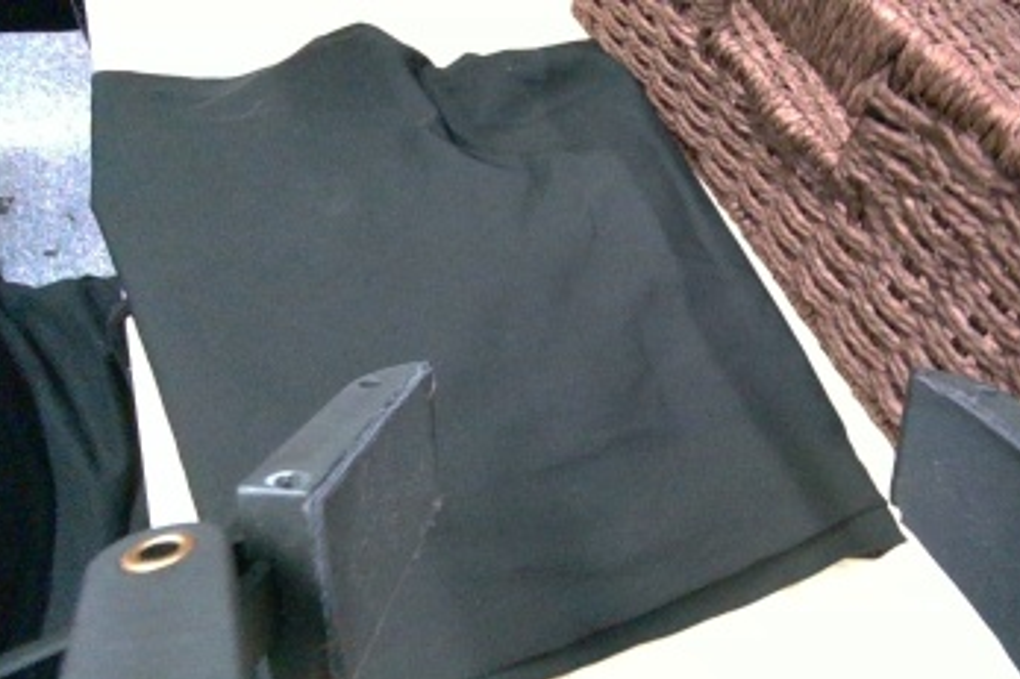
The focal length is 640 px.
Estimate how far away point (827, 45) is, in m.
0.19
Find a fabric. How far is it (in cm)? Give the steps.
Location: (374, 213)
Edges: (177, 435), (722, 222)
Size in the image = √((722 - 177)² + (435 - 222)²) = 585 px
Physical size ≈ 20.7 cm
Distance from the camera = focal length · physical size / size in the image = 640 · 20.7 / 585 = 22.6 cm
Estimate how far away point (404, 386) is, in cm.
8.9
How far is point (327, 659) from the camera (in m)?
0.07
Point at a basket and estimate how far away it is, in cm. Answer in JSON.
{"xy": [959, 154], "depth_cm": 16.3}
